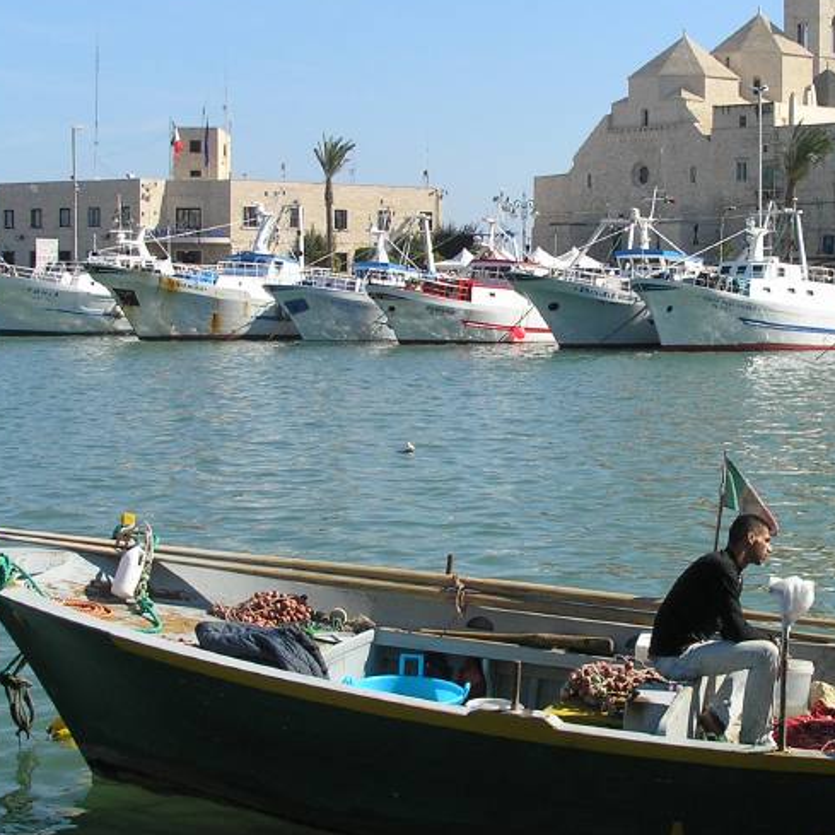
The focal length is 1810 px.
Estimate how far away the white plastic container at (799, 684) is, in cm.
971.1
